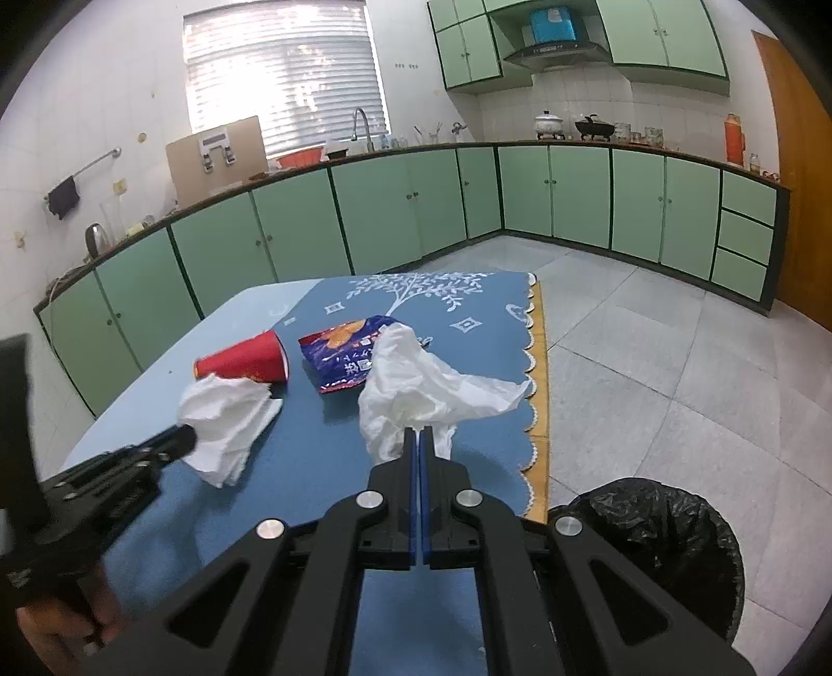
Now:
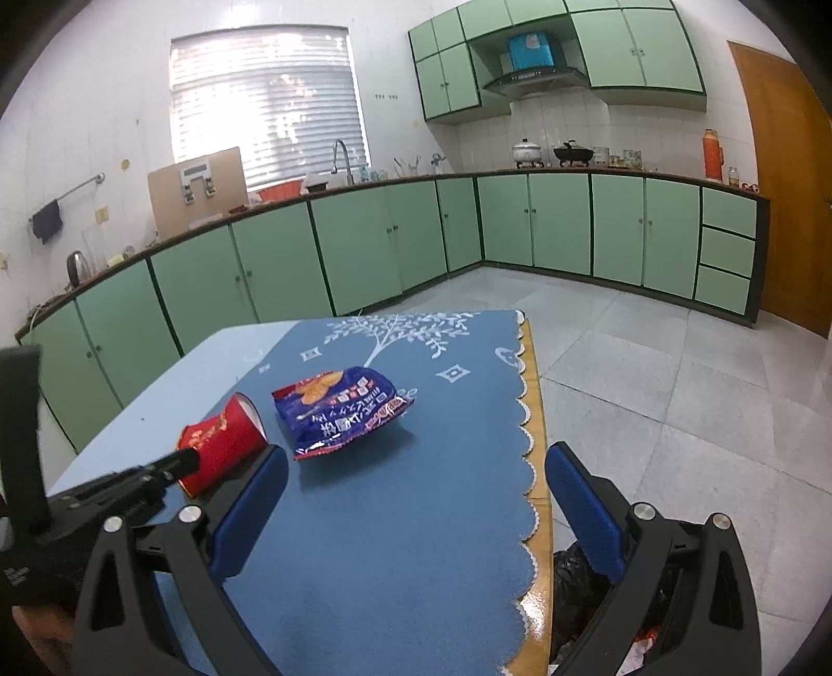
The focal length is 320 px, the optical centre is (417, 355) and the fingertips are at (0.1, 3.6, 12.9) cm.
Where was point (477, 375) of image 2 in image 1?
[487, 327]
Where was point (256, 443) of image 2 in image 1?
[283, 378]
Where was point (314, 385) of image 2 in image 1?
[338, 332]
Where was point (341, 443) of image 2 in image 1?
[362, 379]
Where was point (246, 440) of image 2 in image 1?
[275, 374]
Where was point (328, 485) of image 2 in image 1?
[347, 418]
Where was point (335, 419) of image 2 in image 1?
[358, 360]
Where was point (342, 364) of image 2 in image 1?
[364, 315]
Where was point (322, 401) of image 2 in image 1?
[345, 345]
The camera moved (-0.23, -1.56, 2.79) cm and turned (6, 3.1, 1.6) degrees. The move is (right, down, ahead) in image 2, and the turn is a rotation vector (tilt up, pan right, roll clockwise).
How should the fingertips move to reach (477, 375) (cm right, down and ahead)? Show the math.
In image 1: (487, 327)
Lens distortion: too large to triangulate
Depth by eye ≈ 29.3 cm
Right of the camera = (x − centre x) × depth ÷ focal length = (477 − 417) × 29.3 ÷ 320 = 5.5 cm
Down from the camera = (y − centre y) × depth ÷ focal length = (375 − 355) × 29.3 ÷ 320 = 1.8 cm
From the fingertips = (right, down, depth) − fingertips = (5.5, 1.8, 29.3) − (0.1, 3.6, 12.9) = (5.4, -1.8, 16.4) cm
Between the fingers? no
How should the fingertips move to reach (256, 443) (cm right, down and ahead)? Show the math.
In image 1: (283, 378)
Lens distortion: too large to triangulate
Depth by eye ≈ 22.3 cm
Right of the camera ≈ -12.7 cm
Down from the camera ≈ 6.9 cm
From the fingertips = (right, down, depth) − fingertips = (-12.7, 6.9, 22.3) − (0.1, 3.6, 12.9) = (-12.8, 3.3, 9.4) cm
Between the fingers? no
